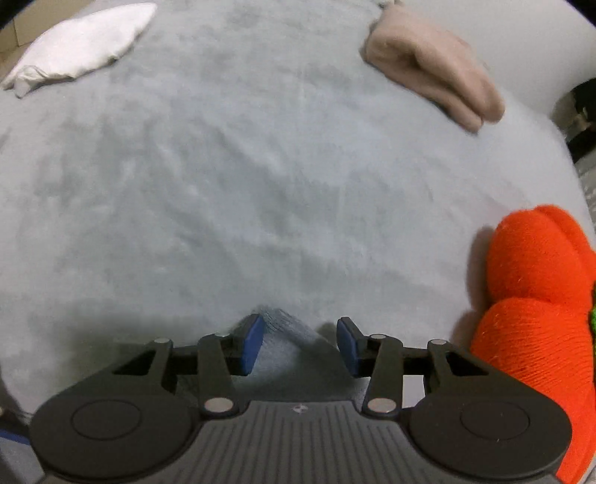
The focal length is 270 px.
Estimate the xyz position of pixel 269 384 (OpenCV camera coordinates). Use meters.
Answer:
(-0.017, 0.072, 0.146)

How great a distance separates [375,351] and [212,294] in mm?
101

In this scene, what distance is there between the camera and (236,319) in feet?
0.510

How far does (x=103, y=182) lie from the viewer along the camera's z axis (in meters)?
0.155

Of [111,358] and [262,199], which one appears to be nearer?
[111,358]

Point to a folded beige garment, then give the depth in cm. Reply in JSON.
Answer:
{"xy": [432, 63], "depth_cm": 27.9}

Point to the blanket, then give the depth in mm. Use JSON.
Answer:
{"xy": [261, 168], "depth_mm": 197}

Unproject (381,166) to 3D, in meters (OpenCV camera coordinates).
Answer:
(0.075, -0.083, 0.238)

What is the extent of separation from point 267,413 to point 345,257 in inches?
5.85

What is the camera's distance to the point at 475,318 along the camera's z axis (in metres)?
0.214

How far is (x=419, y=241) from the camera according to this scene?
0.725 feet

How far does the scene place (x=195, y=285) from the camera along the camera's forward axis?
0.511ft

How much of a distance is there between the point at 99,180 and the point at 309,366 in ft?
0.628

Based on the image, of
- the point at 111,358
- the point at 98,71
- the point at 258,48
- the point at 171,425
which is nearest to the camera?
the point at 171,425

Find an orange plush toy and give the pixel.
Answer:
(536,298)

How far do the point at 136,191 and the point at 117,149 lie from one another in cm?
4.6

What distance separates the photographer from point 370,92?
28.2 cm

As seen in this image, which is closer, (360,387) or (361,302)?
(360,387)

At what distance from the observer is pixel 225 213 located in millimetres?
177

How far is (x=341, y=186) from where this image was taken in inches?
8.43

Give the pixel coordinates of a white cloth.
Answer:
(82, 41)
